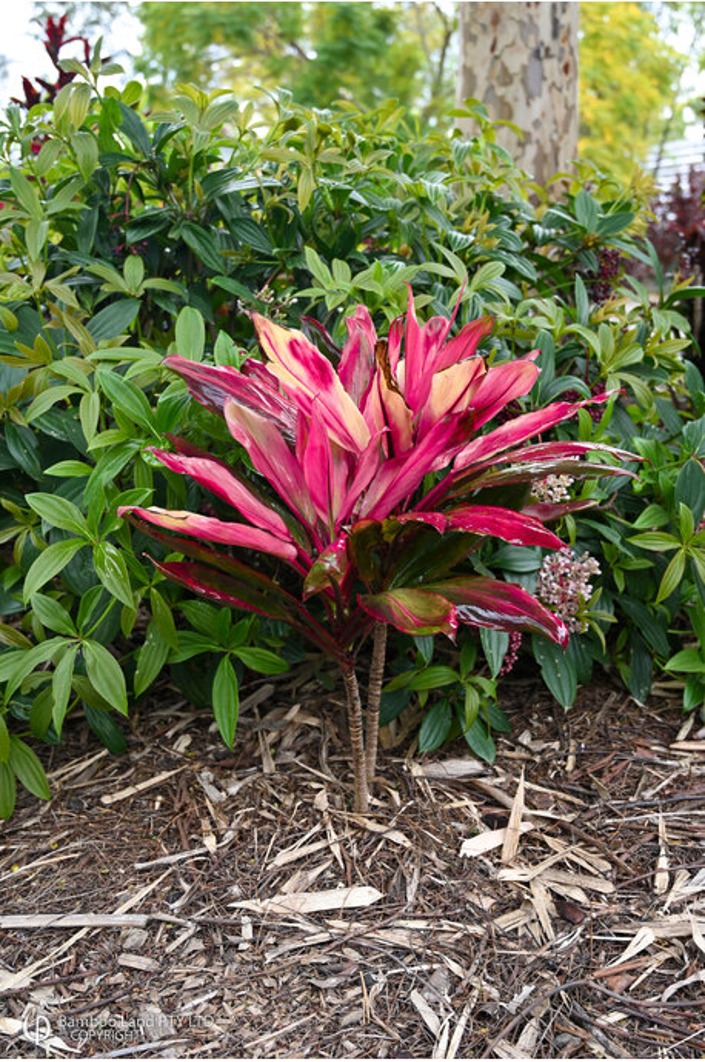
Camera-to-plant stem near (374, 699) range? Round it. Answer in a sentence.
The depth is 1.6 m.
How far is the white flower cluster near (567, 585) from me, looking through this camera? Round it. Answer in a sentence.
I'd say 1.7 m.
i need the depth for the green leaf near (225, 701)
Round it. Tell me briefly.
1.6 m, roughly.
what depth is the wood chip near (313, 901) at
Round it. Tell me briefly.
1.5 m or so.
How far away from the viewer does the red leaf near (501, 607) sit? Round it. Tell me briefly.
Around 1.4 m.
Tell me the distance from the viewpoint to the point at (150, 887). Round it. Tell me briefly.
Roughly 1.5 m from the viewpoint.
Of the cordyline plant and the point at (154, 728), is the latter farther from the camera?
Yes
Can you tell how far the point at (237, 764) is from the camera? Round it. Answer in a sentence.
It's about 1.7 m away.
